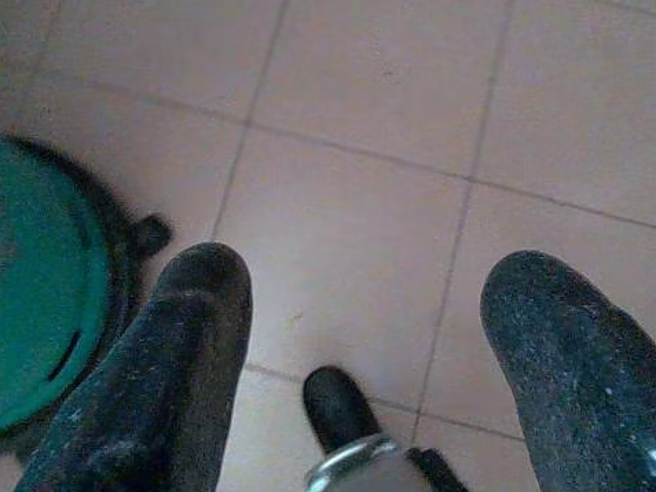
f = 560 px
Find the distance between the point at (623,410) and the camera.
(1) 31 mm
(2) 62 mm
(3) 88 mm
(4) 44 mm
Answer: 2
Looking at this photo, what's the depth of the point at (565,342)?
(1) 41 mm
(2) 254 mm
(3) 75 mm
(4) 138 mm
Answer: 3
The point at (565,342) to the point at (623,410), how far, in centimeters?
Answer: 1.4 cm.
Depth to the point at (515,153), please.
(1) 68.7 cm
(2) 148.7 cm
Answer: 1
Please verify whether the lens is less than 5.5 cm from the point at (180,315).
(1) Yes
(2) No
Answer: 2
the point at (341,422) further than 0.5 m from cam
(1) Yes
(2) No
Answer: 1
